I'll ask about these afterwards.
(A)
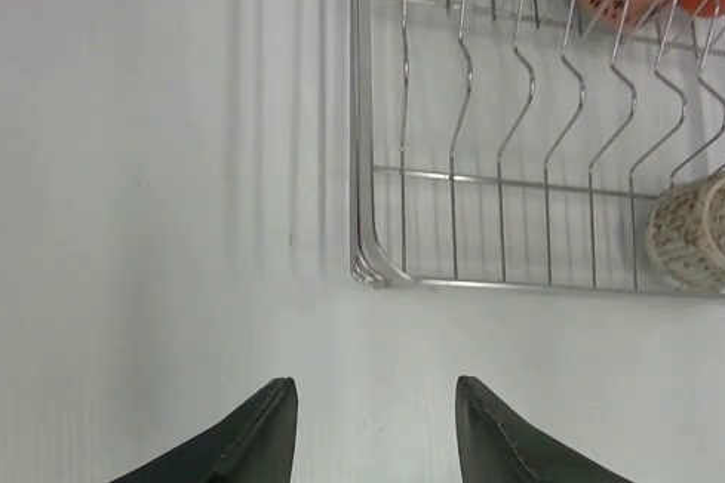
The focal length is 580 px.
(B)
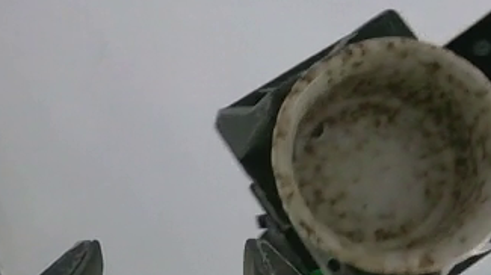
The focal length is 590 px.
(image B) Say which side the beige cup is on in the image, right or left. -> right
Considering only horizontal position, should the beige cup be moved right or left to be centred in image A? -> left
